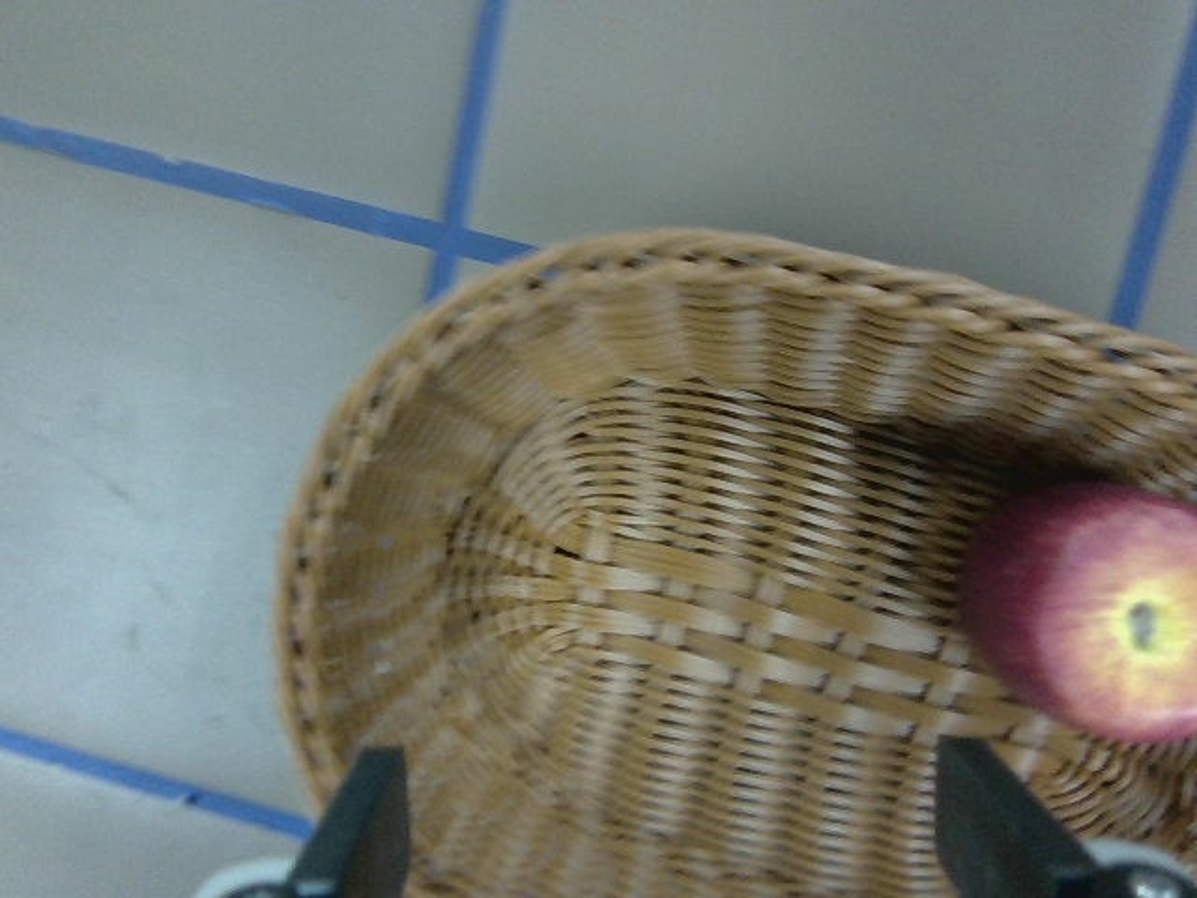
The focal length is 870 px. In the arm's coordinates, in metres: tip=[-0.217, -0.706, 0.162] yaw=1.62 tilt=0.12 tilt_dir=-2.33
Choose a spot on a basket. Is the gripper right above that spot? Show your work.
Basket: at (629, 528)
Spot straight below the gripper: (671, 601)
Offset right in the image ≈ -0.014 m
Offset up in the image ≈ 0.026 m
Image right, in the arm's axes = (cos(yaw), sin(yaw)) = (cos(1.62), sin(1.62)) = (-0.049, 0.999)
Image up, in the arm's axes = (-sin(yaw), cos(yaw)) = (-0.999, -0.049)
Move = offset right × image right + offset up × image up = -0.014 × (-0.049, 0.999) + 0.026 × (-0.999, -0.049) = (-0.025, -0.015) m
New position = tip + move = (-0.217, -0.706) + (-0.025, -0.015) = (-0.242, -0.721) m
Length of the move = √((-0.025)² + (-0.015)²) = 0.029 m
Lined up (within 0.02 m)? 0.029 ≥ 0.02, so no
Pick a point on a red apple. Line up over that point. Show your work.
Red apple: at (1078, 575)
Spot straight below the gripper: (671, 601)
Offset right in the image ≈ 0.116 m
Offset up in the image ≈ 0.016 m
Image right, in the arm's axes = (cos(yaw), sin(yaw)) = (cos(1.62), sin(1.62)) = (-0.049, 0.999)
Image up, in the arm's axes = (-sin(yaw), cos(yaw)) = (-0.999, -0.049)
Move = offset right × image right + offset up × image up = 0.116 × (-0.049, 0.999) + 0.016 × (-0.999, -0.049) = (-0.022, 0.115) m
New position = tip + move = (-0.217, -0.706) + (-0.022, 0.115) = (-0.239, -0.591) m
Length of the move = √((-0.022)² + 0.115²) = 0.117 m
Lined up to begin with (within 0.02 m)? 0.117 ≥ 0.02, so no
